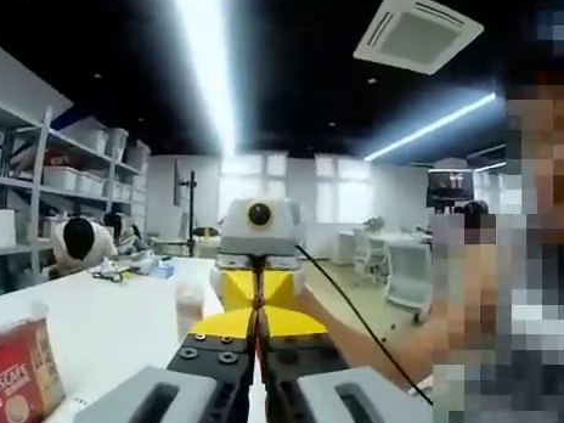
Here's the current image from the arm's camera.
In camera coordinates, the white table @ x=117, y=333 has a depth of 0.54 m.
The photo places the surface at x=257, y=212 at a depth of 0.25 m.
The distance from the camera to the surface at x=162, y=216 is 4.62 m.
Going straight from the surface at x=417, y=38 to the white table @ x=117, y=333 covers 2.43 m.
